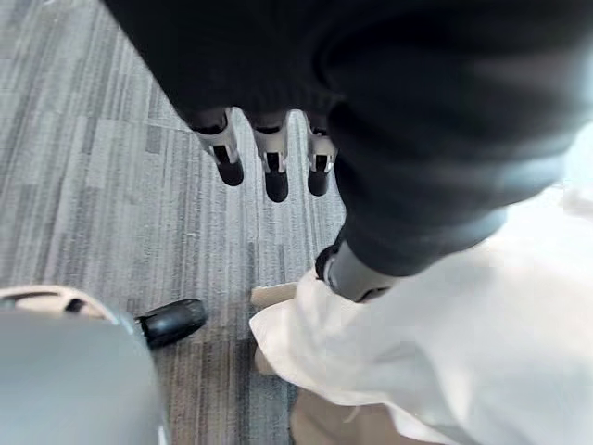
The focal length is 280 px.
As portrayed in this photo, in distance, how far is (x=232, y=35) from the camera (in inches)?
2.40

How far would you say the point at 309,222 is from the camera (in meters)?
0.68

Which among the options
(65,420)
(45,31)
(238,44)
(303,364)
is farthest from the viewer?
(45,31)

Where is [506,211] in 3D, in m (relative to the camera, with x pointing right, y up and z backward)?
(0.049, 0.005, -0.067)

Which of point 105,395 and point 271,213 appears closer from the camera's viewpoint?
point 105,395

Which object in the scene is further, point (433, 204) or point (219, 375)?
point (219, 375)

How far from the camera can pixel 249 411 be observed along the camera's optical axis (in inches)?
20.41

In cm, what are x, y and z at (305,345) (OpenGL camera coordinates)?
(0.2, -10.3, -25.3)

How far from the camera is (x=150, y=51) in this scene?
71 millimetres

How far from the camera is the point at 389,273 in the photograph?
9.1 centimetres

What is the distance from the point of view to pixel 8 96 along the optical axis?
1.799 feet

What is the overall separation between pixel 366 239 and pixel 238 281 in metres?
0.54

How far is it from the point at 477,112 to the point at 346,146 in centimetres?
2.7

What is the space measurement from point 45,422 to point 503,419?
233 millimetres

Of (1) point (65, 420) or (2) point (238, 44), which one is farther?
(1) point (65, 420)

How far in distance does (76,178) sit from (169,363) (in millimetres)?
400

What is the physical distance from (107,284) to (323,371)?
462 millimetres

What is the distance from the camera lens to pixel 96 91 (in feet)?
2.00

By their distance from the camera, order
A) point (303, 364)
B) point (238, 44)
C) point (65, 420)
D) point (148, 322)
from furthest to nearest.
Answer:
point (148, 322) > point (303, 364) > point (65, 420) > point (238, 44)

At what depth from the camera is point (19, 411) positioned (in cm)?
12.6

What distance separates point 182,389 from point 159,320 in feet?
0.43

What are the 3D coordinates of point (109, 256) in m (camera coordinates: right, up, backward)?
(-0.363, -0.045, -0.523)

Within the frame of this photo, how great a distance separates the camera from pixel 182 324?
19.76 inches
